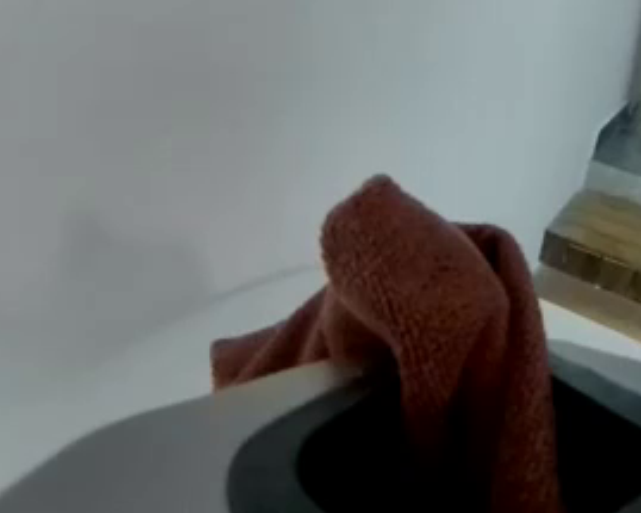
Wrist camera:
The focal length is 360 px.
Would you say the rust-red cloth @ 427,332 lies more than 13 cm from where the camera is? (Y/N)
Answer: N
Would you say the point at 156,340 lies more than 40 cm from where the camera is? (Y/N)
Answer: N
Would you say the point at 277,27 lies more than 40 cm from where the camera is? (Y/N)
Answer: N
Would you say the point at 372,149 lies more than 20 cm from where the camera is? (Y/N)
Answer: Y
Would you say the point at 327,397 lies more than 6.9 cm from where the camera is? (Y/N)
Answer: Y
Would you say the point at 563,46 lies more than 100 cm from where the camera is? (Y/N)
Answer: N
